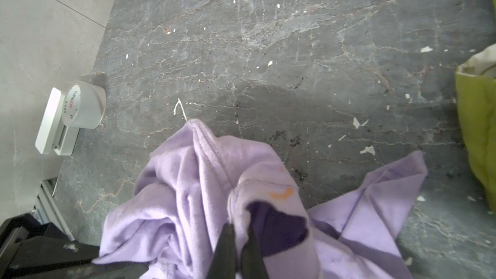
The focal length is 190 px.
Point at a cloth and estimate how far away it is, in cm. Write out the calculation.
Position in the image: (344, 242)
Endpoints: (123, 204), (404, 220)
Apparent span = sqrt((404 - 123)^2 + (220 - 204)^2) = 281 px
True span: about 20.9 cm
Distance = focal length * true span / apparent span = 190 * 20.9 / 281 = 14.1 cm
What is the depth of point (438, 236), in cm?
13.8
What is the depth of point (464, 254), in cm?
13.1
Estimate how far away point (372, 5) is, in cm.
18.2
